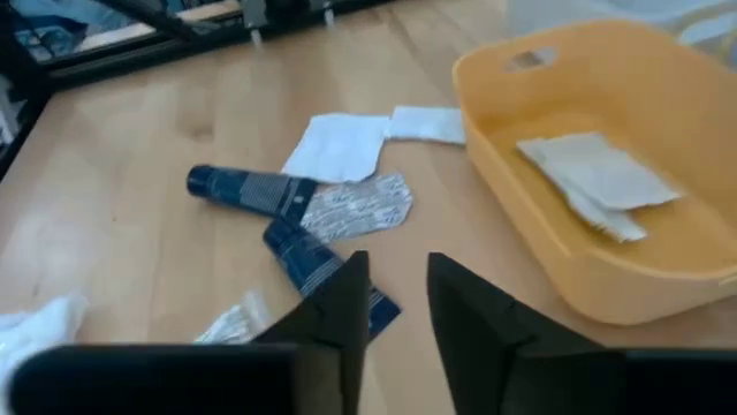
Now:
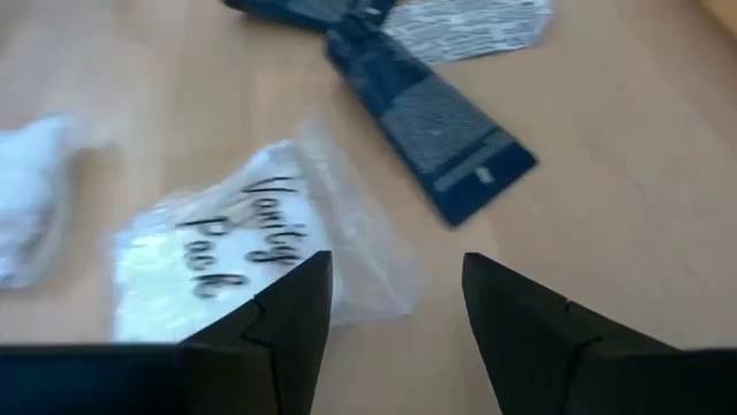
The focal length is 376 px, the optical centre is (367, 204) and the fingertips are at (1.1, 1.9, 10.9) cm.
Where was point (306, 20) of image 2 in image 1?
[253, 209]
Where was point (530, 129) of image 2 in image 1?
[397, 286]
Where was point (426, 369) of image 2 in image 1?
out of view
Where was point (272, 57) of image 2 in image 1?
[227, 233]
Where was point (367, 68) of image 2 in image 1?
[292, 255]
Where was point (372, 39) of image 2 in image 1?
[294, 235]
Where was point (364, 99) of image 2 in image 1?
[290, 276]
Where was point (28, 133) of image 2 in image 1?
[45, 311]
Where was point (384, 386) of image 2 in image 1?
out of view
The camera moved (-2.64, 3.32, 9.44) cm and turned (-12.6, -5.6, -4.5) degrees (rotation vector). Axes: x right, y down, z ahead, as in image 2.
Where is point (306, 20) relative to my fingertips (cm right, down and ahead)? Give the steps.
In image 1: (253, 209)
Lens distortion: small
With the camera's turn undone = (253, 209) rotated by (12.6, 5.6, 4.5) degrees = (293, 118)
Shift in y = 118 - 20 = 98 px
Pixels from centre = 118 - 204 = -86 px
Depth = (focal length * move down - pixels from centre * move ahead) / shift = (376 * 3.32 - (-86) * 9.44) / 98 = (1248.32 - (-811.84)) / 98 = 2060.16 / 98 = 21.0 cm
Right of the camera = (x - centre x) * depth / focal length = (306 - 367) * 21.0 / 376 = -3.4 cm
Down from the camera = (y - centre y) * depth / focal length = (20 - 204) * 21.0 / 376 = -10.3 cm
Offset = (right, down, depth) - fingertips = (-3.4, -10.3, 21.0) - (1.1, 1.9, 10.9) = (-4.5, -12.2, 10.1) cm
Would closing now pinch that exact spot? no
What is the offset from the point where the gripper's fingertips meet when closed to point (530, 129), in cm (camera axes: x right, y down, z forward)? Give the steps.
In image 1: (397, 286)
Lens distortion: small
With the camera's turn undone = (397, 286) rotated by (12.6, 5.6, 4.5) degrees = (430, 206)
Shift in x = 430 - 530 = -100 px
Pixels from centre = 430 - 367 = 63 px
Depth = (focal length * move right - pixels from centre * move ahead) / shift = (376 * (-2.64) - 63 * 9.44) / (-100) = (-992.64 - 594.72) / (-100) = -1587.36 / (-100) = 15.9 cm
Right of the camera = (x - centre x) * depth / focal length = (530 - 367) * 15.9 / 376 = 6.9 cm
Down from the camera = (y - centre y) * depth / focal length = (129 - 204) * 15.9 / 376 = -3.2 cm
Offset = (right, down, depth) - fingertips = (6.9, -3.2, 15.9) - (1.1, 1.9, 10.9) = (5.8, -5.1, 5.0) cm
Would closing now pinch that exact spot? no
